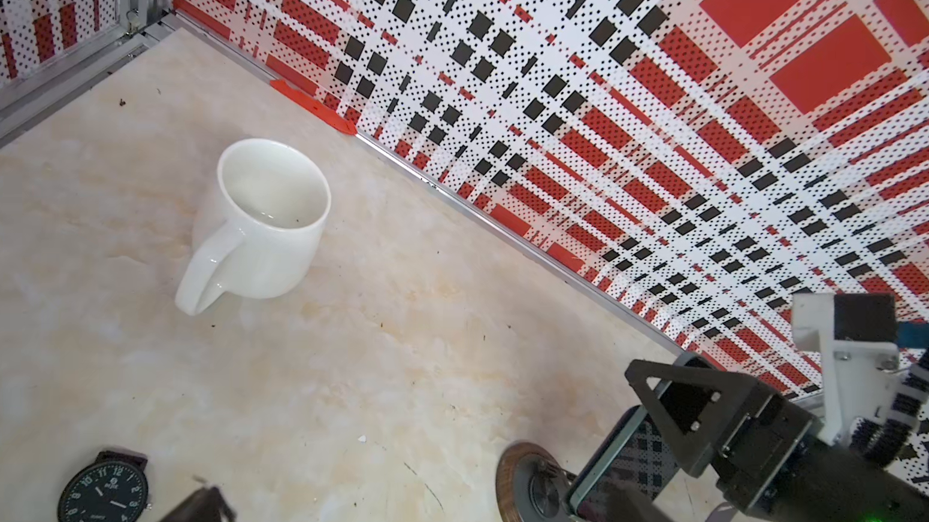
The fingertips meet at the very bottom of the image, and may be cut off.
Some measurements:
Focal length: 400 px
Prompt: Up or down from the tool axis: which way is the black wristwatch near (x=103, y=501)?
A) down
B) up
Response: A) down

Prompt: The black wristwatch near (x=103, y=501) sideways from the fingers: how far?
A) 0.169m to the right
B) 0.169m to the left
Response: B) 0.169m to the left

